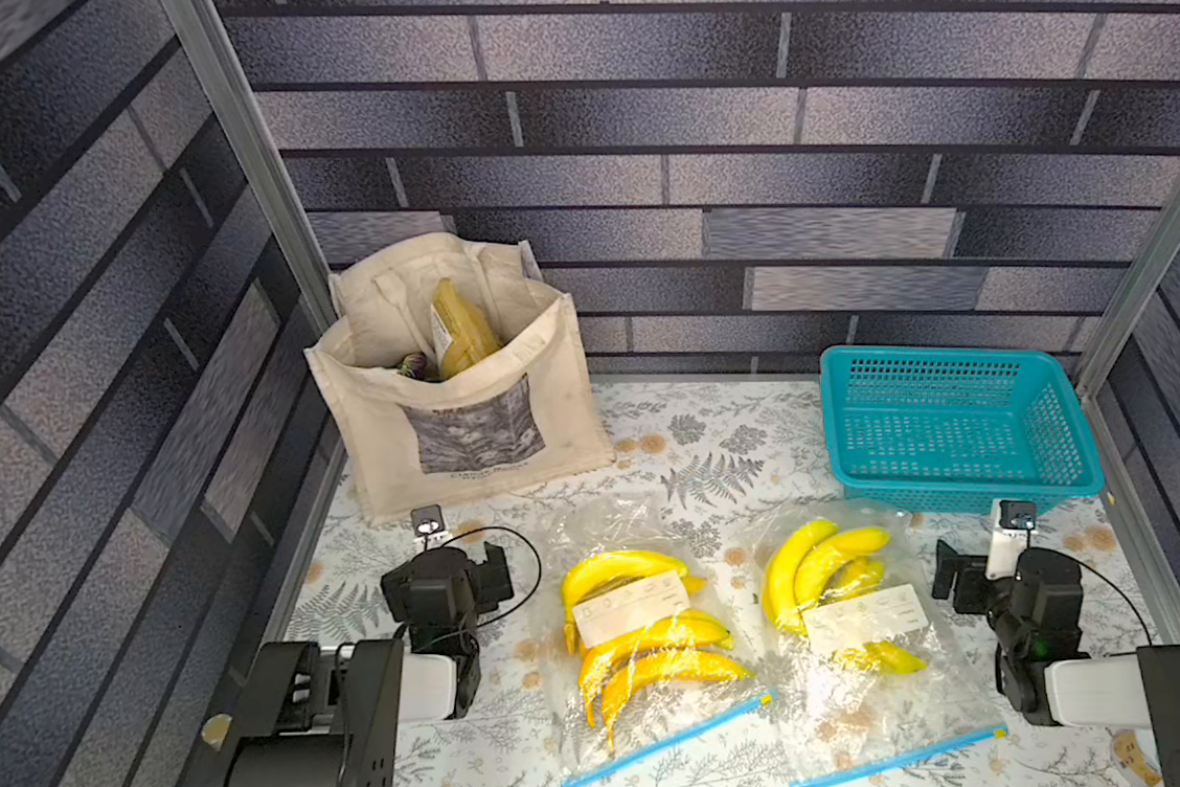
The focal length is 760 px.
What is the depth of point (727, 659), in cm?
91.2
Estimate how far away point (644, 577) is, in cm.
91.2
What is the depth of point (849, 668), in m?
0.870
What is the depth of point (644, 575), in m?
0.914
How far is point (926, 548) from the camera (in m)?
1.035
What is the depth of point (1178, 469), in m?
1.051
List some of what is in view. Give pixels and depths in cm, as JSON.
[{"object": "teal plastic basket", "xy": [914, 431], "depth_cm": 117.0}, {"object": "yellow item in tote", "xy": [473, 334], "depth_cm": 95.7}, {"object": "beige canvas tote bag", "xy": [460, 374], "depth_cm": 84.6}]
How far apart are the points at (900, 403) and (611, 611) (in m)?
0.574
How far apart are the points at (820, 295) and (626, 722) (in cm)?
67.7
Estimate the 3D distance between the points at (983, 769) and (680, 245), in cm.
77.5
